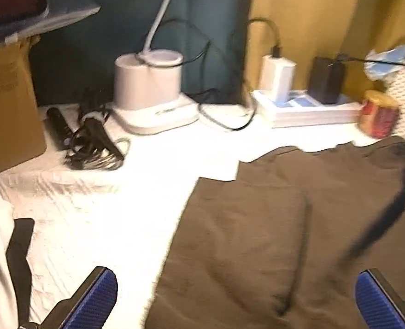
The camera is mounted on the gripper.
I need the actual distance from the white desk lamp at (150,92) to point (230,35), not the on-screen one. Tell me briefly.
The white desk lamp at (150,92) and point (230,35) sit about 5.3 inches from each other.

Guess how far the white desk lamp at (150,92) is from the lens. Tell me briefly.
The white desk lamp at (150,92) sits 13.6 inches from the camera.

Tell me which of point (113,172) and point (311,119) is more distant from the lens. Tell me briefly.
Of point (113,172) and point (311,119), the camera is farther from point (311,119).

Depth reading at point (271,210)? Tell me briefly.
The depth of point (271,210) is 8.6 inches.

How far apart are point (113,172) and point (156,180) in real space, point to point? Tell me briefly.
The estimated distance from point (156,180) to point (113,172) is 1.7 inches.

is point (293,238) further away than 10 inches from cam
no

Checking: how far is point (311,119) from point (189,225)? Tell me briefly.
Point (311,119) and point (189,225) are 10.2 inches apart.

What's the z-distance of point (230,35) from the camera? Tell me briefly.
The camera sees point (230,35) at a depth of 14.2 inches.

